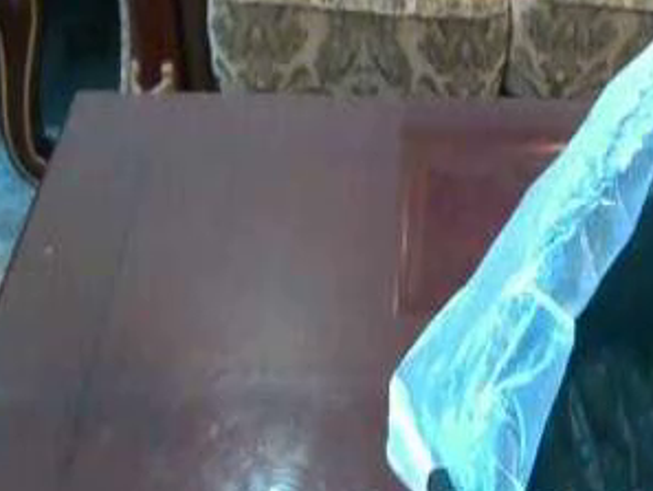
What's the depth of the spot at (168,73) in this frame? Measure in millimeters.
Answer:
about 1339mm
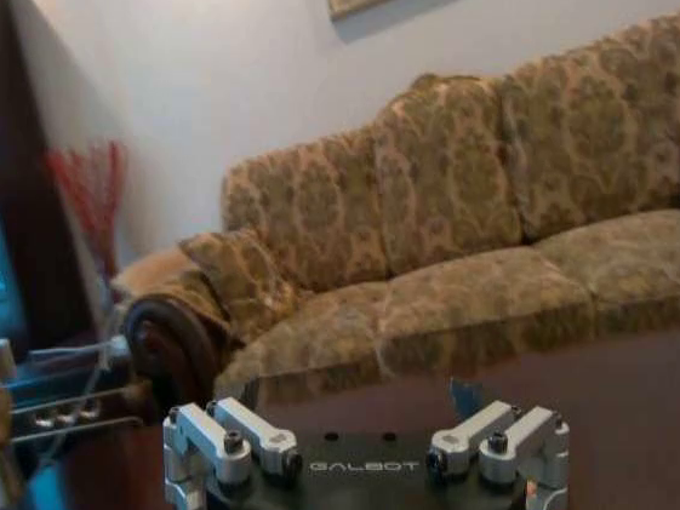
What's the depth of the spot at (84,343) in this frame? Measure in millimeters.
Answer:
about 1862mm
